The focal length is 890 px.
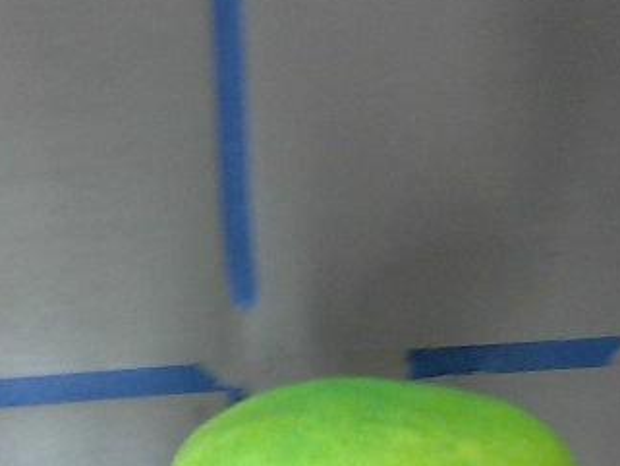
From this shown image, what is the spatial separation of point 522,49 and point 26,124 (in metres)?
0.161

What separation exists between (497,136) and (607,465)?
0.116 metres

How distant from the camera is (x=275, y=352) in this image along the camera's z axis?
295 millimetres

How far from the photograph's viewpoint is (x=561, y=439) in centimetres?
29.7

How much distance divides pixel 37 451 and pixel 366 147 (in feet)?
0.490

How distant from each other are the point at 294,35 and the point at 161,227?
0.075m

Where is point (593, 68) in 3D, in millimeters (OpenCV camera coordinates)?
(91, -52, 291)

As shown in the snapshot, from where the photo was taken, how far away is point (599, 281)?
29.4cm

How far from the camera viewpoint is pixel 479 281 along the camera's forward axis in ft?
0.966

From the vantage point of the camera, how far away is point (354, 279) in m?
0.294

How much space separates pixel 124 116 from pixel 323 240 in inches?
2.98

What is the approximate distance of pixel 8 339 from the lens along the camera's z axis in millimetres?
294

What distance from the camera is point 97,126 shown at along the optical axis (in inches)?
11.46

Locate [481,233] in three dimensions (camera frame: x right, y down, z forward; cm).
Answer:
(5.6, 0.0, 29.4)

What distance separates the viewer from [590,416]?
0.974 ft

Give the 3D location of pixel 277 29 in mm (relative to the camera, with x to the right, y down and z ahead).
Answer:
(-11, -64, 290)

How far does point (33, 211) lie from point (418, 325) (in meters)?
0.132

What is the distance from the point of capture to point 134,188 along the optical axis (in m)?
0.292
